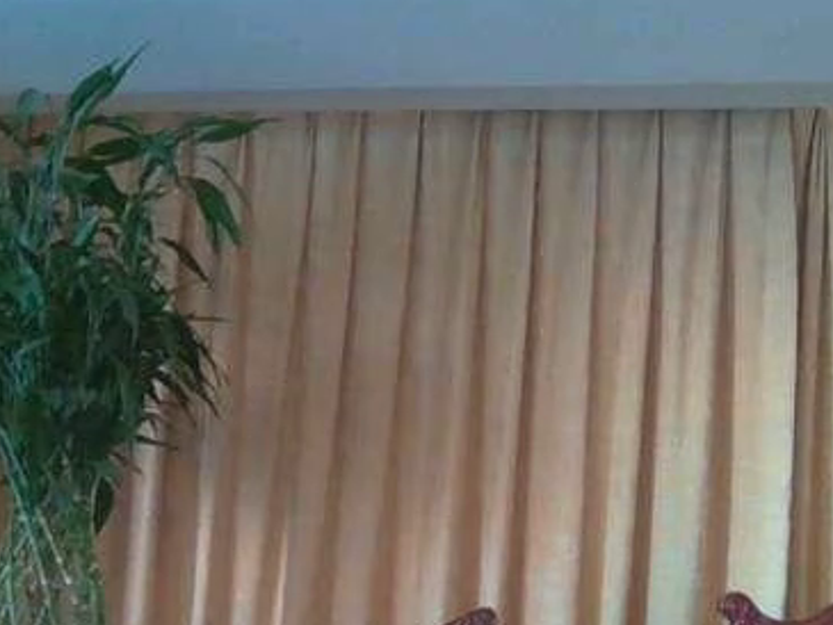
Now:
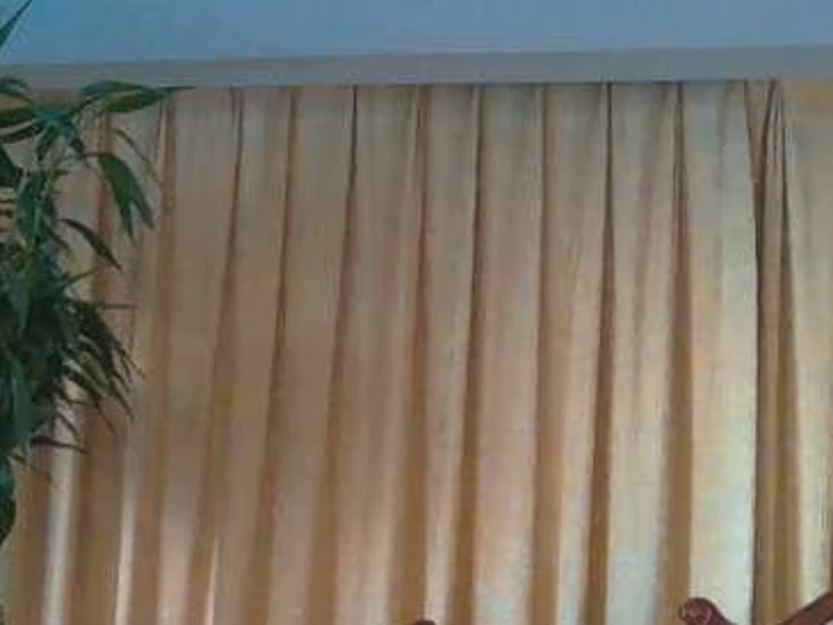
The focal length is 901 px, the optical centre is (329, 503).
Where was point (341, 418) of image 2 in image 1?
[404, 420]
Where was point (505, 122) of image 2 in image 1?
[562, 145]
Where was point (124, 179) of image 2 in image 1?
[215, 201]
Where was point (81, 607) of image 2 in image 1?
[161, 590]
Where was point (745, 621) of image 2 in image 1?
[779, 614]
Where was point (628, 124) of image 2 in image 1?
[679, 148]
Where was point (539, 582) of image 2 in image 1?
[586, 576]
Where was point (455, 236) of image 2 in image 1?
[513, 252]
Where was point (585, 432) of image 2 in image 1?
[632, 437]
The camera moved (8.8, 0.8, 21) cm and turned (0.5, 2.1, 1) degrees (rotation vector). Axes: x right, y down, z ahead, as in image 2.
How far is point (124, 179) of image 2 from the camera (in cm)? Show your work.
Same point in image 1: (215, 201)
Lens distortion: small
Corrected for the turn = (215, 201) rotated by (-0.5, -2.1, -1) degrees = (176, 210)
Shift in x = 176 − 124 = 52 px
Pixels from centre = 176 − 329 = -153 px
Depth = (focal length × move right − pixels from centre × move ahead) ÷ shift = (901 × 8.8 − (-153) × 21) ÷ 52 = (7928.8 − (-3213)) ÷ 52 = 11141.8 ÷ 52 = 214.3 cm
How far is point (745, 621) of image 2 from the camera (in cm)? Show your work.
Same point in image 1: (779, 614)
Lens distortion: small
Corrected for the turn = (779, 614) rotated by (-0.5, -2.1, -1) degrees = (741, 613)
Shift in y = 613 − 621 = -8 px, too small to triangulate
Estimated depth ≈ 222.8 cm
